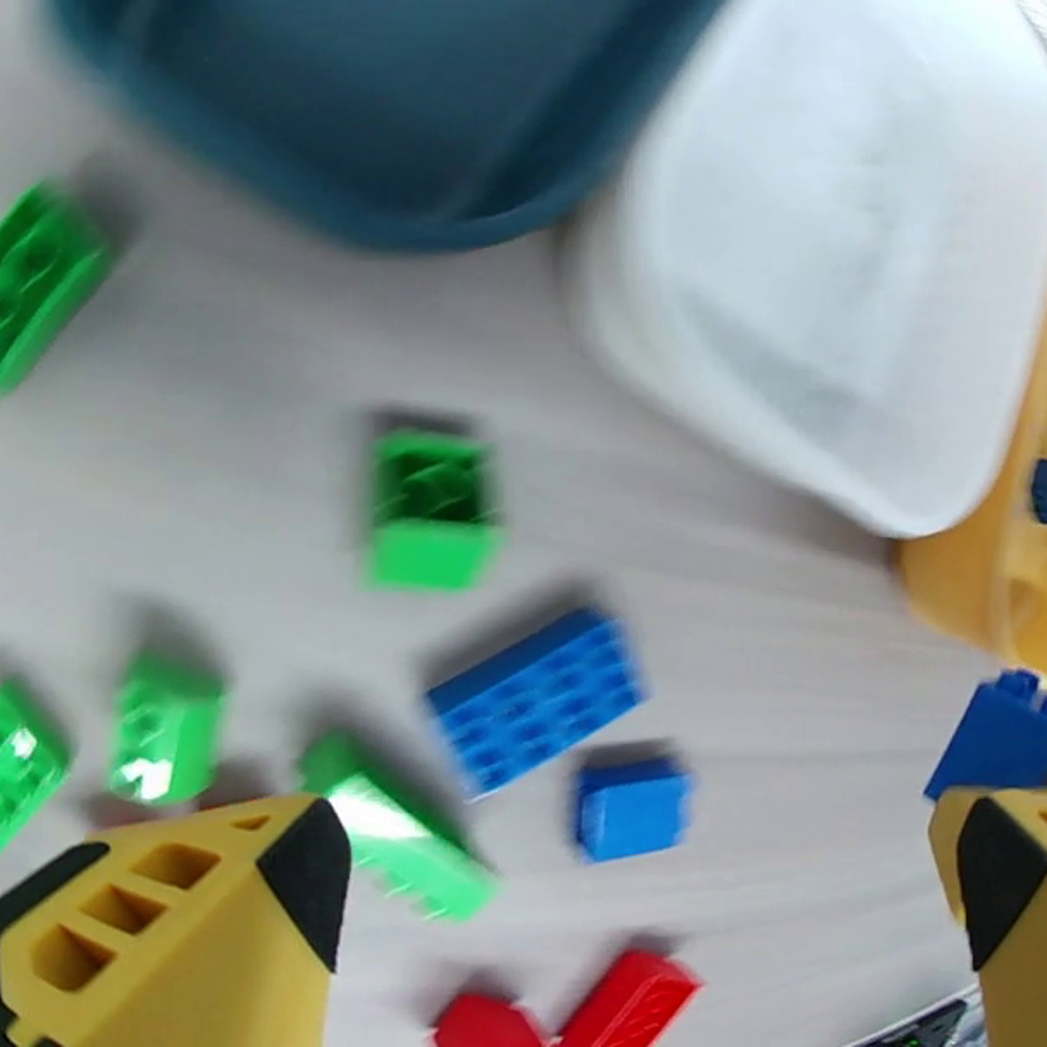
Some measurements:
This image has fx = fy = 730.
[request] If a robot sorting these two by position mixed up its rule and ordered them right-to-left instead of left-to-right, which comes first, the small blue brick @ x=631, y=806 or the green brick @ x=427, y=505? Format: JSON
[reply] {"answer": "the small blue brick"}
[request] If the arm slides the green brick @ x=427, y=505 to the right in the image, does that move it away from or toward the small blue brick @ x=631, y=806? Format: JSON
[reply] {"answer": "toward"}
